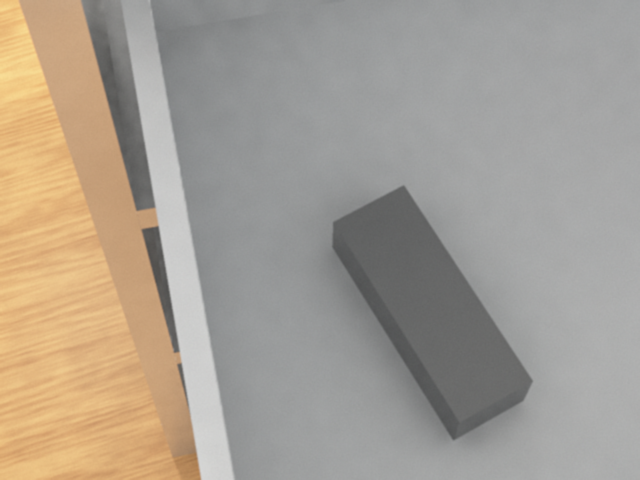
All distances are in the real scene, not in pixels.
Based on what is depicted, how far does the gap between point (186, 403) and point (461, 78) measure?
0.274 metres

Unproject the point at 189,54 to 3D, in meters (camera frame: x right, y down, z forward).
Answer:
(-0.049, -0.070, 0.543)

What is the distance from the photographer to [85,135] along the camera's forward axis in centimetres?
46.1

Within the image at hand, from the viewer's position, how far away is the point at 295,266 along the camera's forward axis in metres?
0.509

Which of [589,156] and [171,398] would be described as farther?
[171,398]

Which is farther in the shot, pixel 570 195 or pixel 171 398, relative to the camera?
pixel 171 398

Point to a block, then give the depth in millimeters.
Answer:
[430, 312], 479 millimeters

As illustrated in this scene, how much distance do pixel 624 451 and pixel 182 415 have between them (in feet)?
1.065

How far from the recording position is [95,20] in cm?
46.2

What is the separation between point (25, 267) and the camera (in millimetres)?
872

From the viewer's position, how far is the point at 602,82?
0.540m

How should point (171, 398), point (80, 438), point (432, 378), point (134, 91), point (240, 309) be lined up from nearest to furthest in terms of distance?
point (432, 378)
point (240, 309)
point (134, 91)
point (171, 398)
point (80, 438)

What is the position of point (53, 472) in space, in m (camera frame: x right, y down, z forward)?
(-0.152, 0.133, 0.822)

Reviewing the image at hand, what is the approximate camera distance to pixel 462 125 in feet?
1.746

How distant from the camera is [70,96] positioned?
43.7 centimetres

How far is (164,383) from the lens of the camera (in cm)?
70.3

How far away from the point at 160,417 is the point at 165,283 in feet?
0.335

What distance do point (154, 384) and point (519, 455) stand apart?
10.37 inches
